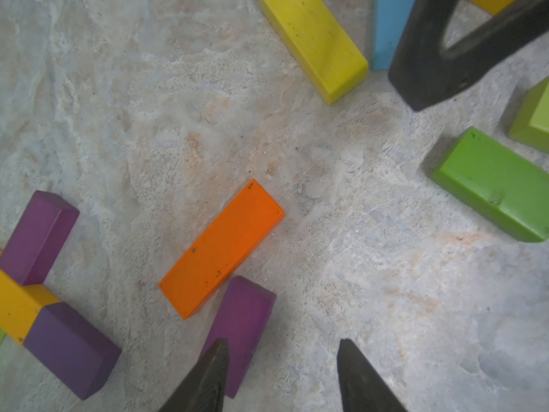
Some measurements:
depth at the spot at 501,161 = 115 millimetres
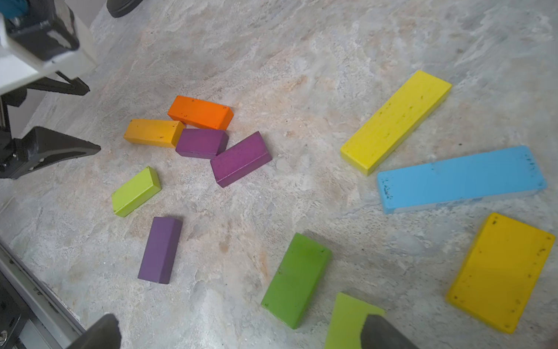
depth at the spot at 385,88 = 254 millimetres
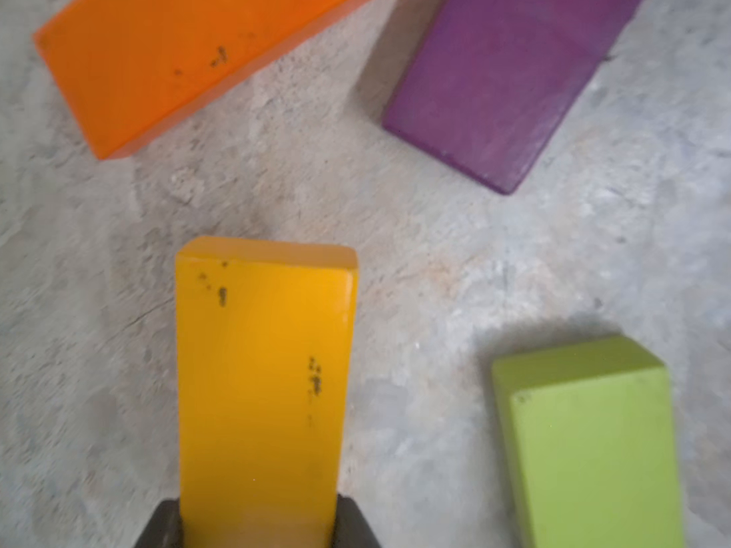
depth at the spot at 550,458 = 107 millimetres
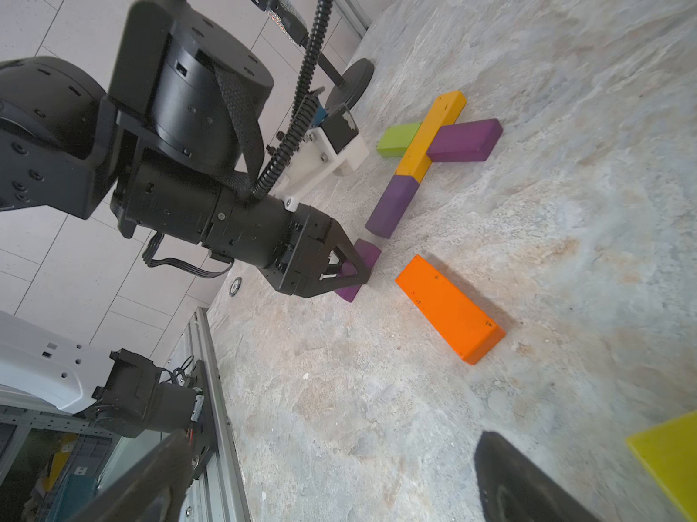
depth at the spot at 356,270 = 285 millimetres
